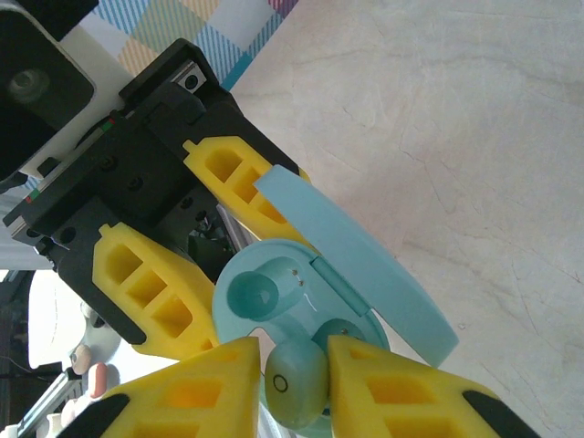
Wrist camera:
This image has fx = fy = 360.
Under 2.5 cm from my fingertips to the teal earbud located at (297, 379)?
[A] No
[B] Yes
[B]

